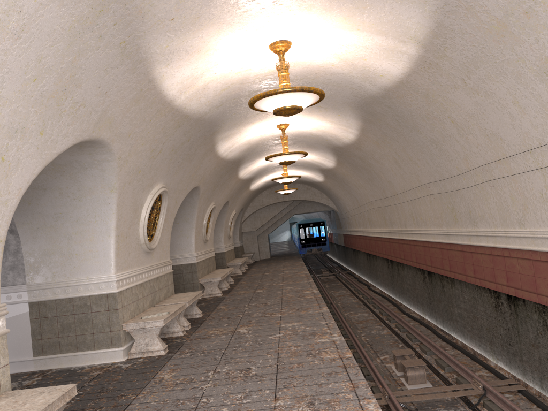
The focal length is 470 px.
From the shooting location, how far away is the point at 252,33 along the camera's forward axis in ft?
18.8

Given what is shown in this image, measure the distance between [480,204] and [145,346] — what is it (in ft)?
17.9

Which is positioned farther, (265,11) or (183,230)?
(183,230)

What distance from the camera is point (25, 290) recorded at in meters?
6.81

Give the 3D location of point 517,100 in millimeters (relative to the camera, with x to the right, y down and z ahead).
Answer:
(2629, -1137, 5130)

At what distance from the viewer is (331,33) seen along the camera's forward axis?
19.5 ft

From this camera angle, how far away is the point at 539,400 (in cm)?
625

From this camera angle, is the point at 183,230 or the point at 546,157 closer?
the point at 546,157

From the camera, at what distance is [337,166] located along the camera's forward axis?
51.4 feet

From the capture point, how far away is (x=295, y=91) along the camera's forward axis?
18.8ft

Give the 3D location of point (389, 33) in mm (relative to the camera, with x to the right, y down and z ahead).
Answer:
(1358, -2026, 5589)

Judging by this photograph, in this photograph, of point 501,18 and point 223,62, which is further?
point 223,62

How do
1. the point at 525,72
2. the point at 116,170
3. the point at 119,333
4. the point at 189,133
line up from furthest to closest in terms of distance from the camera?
the point at 189,133 > the point at 119,333 > the point at 116,170 > the point at 525,72

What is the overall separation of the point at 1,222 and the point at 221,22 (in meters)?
3.00

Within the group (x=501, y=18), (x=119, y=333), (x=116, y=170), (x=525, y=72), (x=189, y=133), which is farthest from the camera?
(x=189, y=133)

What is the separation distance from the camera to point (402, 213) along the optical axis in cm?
1225

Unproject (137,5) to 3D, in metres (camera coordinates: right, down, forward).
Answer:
(-1.18, -1.74, 4.12)

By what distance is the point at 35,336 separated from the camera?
6788 mm

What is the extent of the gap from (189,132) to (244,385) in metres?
4.54

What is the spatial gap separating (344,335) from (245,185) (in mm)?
9008

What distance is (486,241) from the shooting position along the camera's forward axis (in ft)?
24.1

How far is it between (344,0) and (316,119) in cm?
544

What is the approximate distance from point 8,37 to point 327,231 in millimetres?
31116
